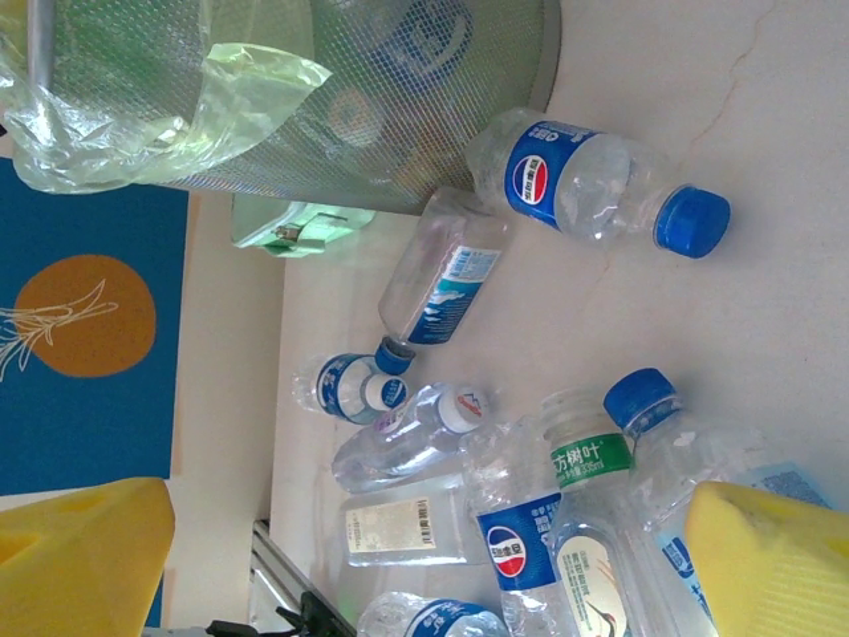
Input: Suppose someone nudged the blue-capped bottle near (600, 186) farther from the gripper. In the camera's view, would it shift right or left?
Output: right
Input: The blue-capped bottle near (600, 186) would fall on which page of a book spread, right or left, if the image is printed mirrored?
Output: left
Input: Cropping away the lower part of the picture bit by bit, which of the round logo near (508, 551) or the blue-capped bottle near (600, 186) is the last to remain?
Output: the blue-capped bottle
